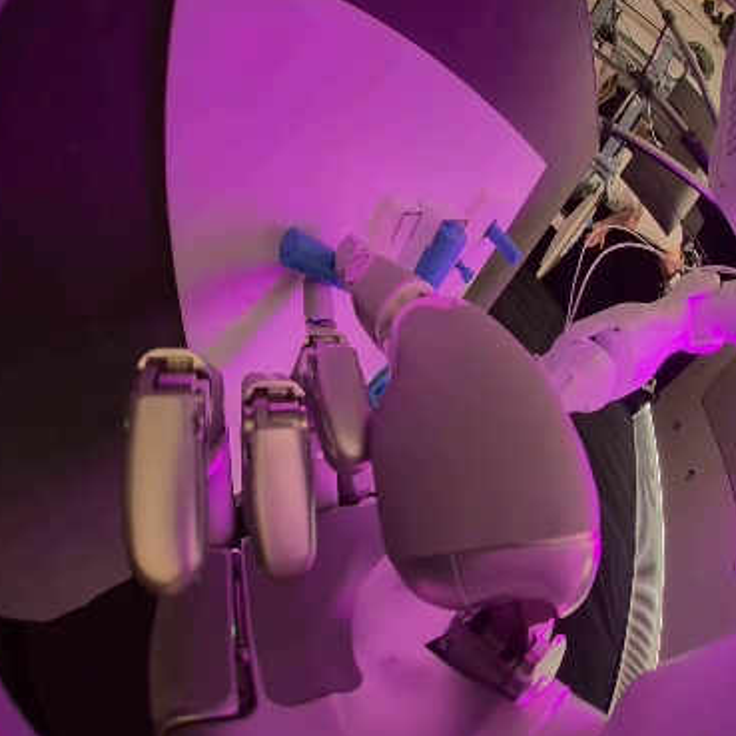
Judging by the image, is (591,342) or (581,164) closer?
(591,342)

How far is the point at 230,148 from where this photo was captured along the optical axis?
7.0 cm

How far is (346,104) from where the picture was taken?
3.32 inches

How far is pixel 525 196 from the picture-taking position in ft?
0.922

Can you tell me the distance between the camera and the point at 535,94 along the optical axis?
14.8 centimetres

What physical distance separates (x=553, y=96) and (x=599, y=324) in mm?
273

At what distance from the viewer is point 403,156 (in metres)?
0.123

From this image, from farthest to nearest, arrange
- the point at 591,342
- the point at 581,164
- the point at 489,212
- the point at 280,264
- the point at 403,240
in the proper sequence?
the point at 581,164 > the point at 591,342 > the point at 489,212 > the point at 403,240 > the point at 280,264

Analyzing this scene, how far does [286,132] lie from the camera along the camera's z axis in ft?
0.258

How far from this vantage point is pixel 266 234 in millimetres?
104

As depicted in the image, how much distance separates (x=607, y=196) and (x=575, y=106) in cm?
141.2

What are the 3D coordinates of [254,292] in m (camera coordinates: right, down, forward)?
(-0.055, -0.029, 0.121)

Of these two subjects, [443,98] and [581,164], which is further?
[581,164]

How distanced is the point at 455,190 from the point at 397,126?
0.085 m

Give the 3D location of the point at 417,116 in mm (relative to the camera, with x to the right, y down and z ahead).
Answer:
(24, -99, 109)

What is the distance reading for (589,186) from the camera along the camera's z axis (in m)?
1.045

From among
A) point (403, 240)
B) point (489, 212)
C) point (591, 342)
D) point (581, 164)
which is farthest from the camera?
point (581, 164)

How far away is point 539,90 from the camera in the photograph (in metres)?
0.146

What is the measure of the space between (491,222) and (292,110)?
0.245m

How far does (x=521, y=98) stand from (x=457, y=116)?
0.083 m

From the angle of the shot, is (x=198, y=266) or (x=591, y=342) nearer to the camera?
(x=198, y=266)

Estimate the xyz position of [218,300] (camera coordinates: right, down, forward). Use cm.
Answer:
(-6.7, -2.3, 10.8)

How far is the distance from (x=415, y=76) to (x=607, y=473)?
83.59 inches
